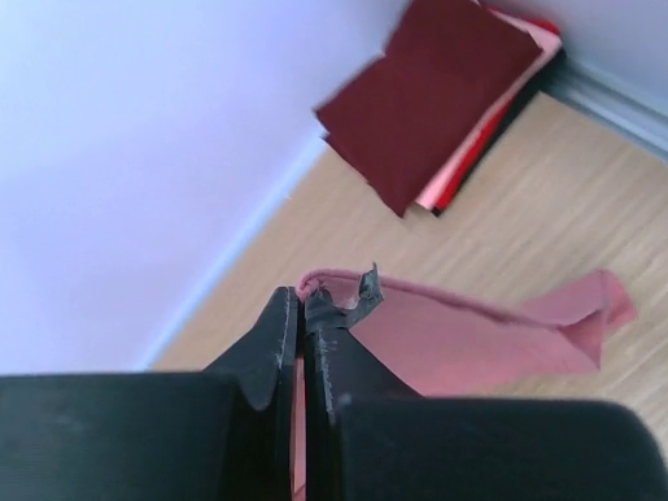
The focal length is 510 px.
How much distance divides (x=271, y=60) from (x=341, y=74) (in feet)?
0.409

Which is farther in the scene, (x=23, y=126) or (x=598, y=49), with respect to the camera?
(x=23, y=126)

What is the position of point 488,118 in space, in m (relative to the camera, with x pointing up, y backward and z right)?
(0.147, -0.569, 0.172)

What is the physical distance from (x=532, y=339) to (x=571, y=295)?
0.198ft

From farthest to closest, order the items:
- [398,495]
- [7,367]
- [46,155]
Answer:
[7,367] > [46,155] > [398,495]

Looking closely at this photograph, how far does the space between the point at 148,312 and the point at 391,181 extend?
51.6 cm

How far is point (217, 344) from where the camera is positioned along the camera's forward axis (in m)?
0.835

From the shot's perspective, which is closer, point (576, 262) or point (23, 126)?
point (576, 262)

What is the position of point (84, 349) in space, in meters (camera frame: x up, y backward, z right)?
(-0.172, -0.862, -0.432)

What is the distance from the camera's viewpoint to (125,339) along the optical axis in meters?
0.895

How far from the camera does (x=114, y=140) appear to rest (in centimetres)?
65.4

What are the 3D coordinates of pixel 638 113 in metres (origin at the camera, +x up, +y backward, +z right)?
(0.143, -0.535, 0.317)

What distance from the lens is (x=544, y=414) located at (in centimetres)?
3.4

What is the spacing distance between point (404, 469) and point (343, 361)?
0.060 metres

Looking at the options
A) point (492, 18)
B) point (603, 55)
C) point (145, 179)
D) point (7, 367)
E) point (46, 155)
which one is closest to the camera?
point (603, 55)

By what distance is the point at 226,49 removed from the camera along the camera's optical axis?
0.655 metres

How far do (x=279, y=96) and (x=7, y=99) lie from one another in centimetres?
35.1

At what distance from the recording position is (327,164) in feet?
2.583

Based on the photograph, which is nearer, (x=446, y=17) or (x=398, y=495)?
(x=398, y=495)

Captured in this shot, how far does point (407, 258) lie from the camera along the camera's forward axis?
2.153 ft

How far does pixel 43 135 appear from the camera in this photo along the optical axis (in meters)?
0.603

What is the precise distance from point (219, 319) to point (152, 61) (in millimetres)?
421

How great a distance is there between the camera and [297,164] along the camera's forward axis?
0.826 meters
